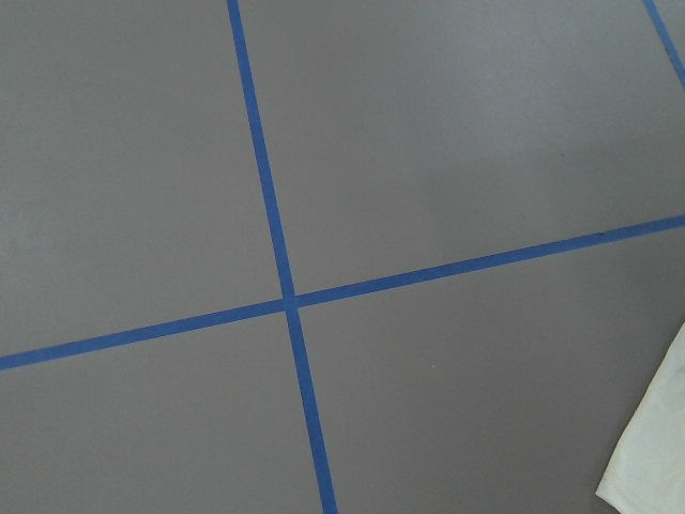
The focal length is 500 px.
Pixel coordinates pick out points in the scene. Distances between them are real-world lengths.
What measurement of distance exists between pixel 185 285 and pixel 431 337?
0.195m

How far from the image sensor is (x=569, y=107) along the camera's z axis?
448 millimetres

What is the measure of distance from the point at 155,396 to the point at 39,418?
0.270 feet

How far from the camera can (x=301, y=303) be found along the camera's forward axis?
387mm

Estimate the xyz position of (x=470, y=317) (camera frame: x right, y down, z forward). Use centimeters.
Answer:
(10.0, 4.5, 39.2)

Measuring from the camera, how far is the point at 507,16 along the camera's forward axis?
0.472m

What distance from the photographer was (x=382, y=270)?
39.8 cm

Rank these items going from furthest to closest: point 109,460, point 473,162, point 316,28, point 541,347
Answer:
point 316,28 > point 473,162 > point 541,347 > point 109,460

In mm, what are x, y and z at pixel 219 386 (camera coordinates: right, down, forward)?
(-91, 93, 367)

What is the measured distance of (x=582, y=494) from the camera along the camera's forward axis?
0.361 meters

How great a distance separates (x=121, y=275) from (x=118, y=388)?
0.278ft

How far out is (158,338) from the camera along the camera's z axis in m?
0.374

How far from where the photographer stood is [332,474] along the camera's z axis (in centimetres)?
35.5

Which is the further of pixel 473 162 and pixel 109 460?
pixel 473 162

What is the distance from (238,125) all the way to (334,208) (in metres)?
0.110

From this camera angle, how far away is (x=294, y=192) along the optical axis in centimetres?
41.2

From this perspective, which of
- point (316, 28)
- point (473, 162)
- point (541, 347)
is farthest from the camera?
point (316, 28)

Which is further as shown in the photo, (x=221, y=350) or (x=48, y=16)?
(x=48, y=16)

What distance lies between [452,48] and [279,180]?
20.5 centimetres

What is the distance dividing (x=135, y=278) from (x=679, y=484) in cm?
43.5

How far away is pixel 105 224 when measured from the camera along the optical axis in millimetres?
395

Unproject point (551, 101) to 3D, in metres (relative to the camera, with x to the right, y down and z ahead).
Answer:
(0.188, -0.143, 0.449)

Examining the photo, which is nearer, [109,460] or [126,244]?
[109,460]
